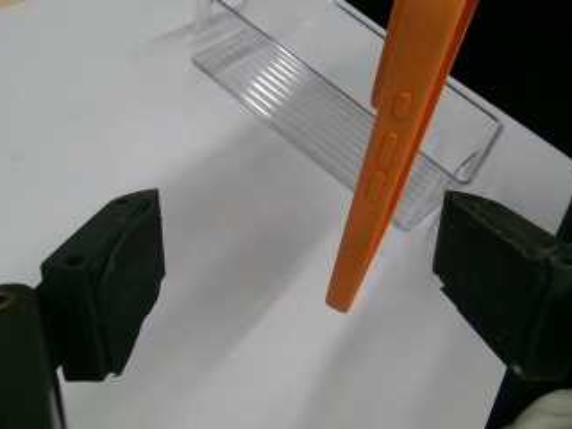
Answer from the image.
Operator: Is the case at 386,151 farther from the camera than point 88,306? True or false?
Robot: true
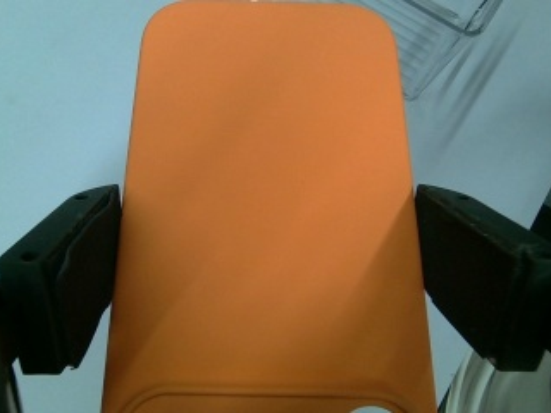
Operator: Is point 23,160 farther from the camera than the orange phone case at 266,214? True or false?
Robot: true
